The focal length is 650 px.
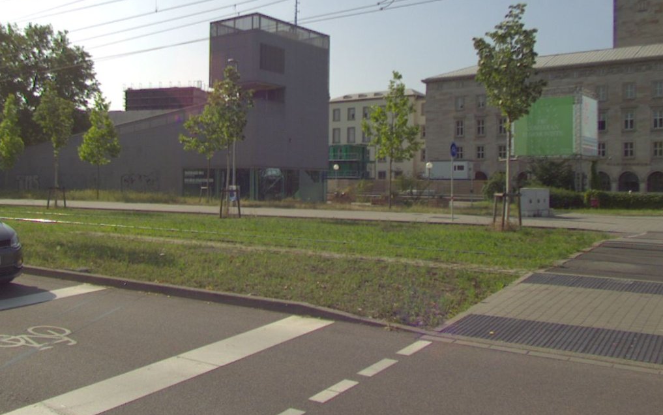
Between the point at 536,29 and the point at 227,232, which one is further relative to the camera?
the point at 536,29

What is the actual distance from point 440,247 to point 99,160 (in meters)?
39.5

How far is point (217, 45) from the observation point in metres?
47.8

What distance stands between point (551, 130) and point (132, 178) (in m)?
33.3

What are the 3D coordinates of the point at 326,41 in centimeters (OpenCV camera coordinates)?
(-52, -1322, 5322)

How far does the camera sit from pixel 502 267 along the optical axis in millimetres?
10278

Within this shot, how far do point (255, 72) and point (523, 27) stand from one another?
2942 centimetres

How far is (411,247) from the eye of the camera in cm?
1344

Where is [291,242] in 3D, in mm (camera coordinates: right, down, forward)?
(-879, 708, 13807)

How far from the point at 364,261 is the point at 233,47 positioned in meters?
38.9

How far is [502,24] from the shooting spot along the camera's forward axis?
18542 mm

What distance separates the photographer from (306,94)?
51091 millimetres

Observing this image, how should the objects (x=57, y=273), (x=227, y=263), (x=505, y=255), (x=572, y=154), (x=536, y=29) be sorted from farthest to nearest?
(x=572, y=154) > (x=536, y=29) > (x=505, y=255) > (x=227, y=263) > (x=57, y=273)

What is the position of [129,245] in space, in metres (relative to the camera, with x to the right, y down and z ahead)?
(-3.94, 0.74, 12.33)

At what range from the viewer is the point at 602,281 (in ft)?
29.2

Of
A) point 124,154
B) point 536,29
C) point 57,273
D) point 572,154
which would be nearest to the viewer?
point 57,273

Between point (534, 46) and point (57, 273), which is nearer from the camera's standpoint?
point (57, 273)

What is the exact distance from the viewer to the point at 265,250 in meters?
11.8

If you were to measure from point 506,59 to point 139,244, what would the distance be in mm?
10967

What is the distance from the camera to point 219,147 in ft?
134

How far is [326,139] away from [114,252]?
43.4 metres

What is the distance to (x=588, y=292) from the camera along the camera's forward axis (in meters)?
8.27
